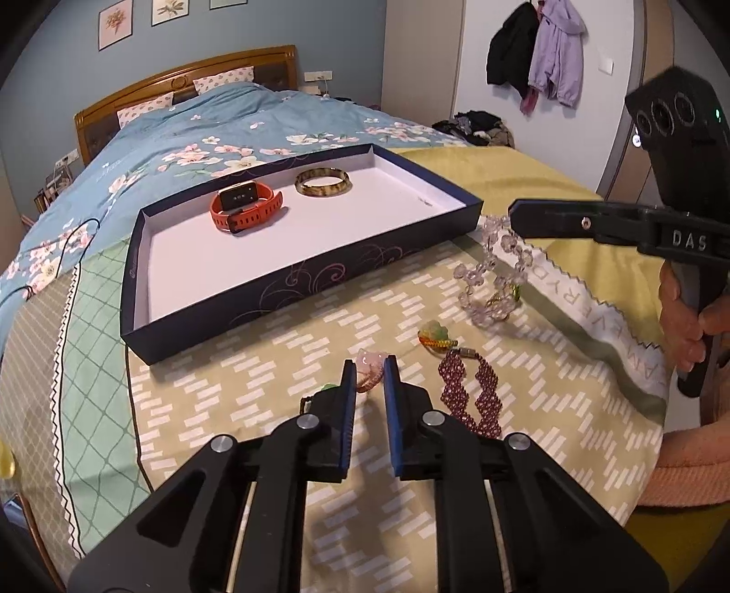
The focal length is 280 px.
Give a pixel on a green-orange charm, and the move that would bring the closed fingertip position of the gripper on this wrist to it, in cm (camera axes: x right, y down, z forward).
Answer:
[436,335], offset (3.9, -1.1, 2.7)

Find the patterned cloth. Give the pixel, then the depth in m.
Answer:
(274, 392), 0.137 m

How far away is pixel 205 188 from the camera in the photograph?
25.3 centimetres

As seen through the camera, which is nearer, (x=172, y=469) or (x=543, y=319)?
(x=172, y=469)

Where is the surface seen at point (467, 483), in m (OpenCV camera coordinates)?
(0.023, 0.043, 0.051)

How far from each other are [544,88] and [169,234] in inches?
67.77

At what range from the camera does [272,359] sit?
151 mm

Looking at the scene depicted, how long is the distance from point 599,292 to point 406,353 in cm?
20.5

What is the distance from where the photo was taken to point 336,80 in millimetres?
1935

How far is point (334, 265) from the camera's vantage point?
0.590ft

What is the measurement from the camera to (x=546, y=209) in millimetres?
114

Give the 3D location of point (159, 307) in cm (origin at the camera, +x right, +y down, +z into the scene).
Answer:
(-15.8, 1.0, 16.9)

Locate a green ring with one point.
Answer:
(326, 387)

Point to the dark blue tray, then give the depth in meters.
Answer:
(297, 283), 0.171 meters

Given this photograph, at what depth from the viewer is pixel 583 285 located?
0.20m

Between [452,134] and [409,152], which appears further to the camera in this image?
[452,134]

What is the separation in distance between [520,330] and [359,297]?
11.5cm

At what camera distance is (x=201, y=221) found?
0.811 feet

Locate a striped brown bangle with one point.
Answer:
[323,184]

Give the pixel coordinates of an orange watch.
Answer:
(244, 208)

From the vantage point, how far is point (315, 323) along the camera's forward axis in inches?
6.77

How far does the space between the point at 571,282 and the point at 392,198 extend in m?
0.20

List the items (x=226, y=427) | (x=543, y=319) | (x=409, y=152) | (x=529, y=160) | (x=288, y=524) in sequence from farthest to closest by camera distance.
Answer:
(x=529, y=160)
(x=409, y=152)
(x=543, y=319)
(x=226, y=427)
(x=288, y=524)
